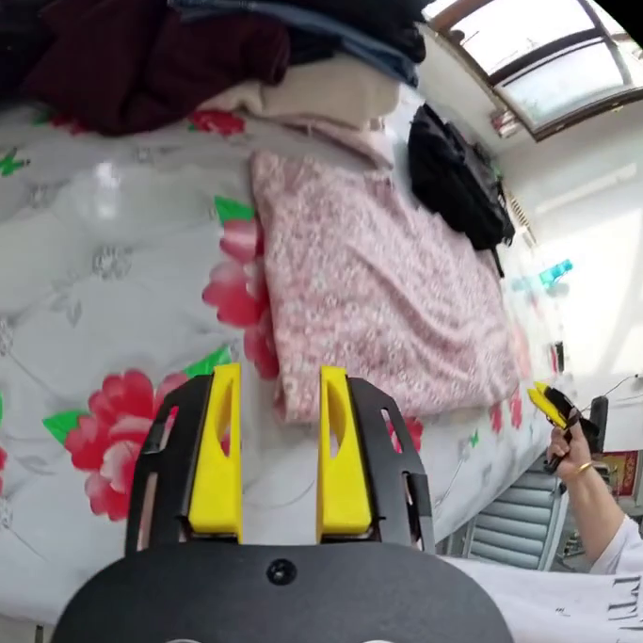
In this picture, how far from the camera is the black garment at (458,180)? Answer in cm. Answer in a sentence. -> The estimated depth of the black garment at (458,180) from the camera is 54cm.
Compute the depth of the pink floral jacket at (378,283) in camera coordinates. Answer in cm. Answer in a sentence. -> Along the camera's viewing axis, the pink floral jacket at (378,283) is 35cm out.
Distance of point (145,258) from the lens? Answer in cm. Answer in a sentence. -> Seen from the camera, point (145,258) lies at a depth of 22cm.
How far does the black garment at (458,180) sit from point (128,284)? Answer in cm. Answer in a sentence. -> Between point (128,284) and the black garment at (458,180), the distance is 67cm.
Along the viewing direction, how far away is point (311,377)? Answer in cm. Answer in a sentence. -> The camera is separated from point (311,377) by 26cm.
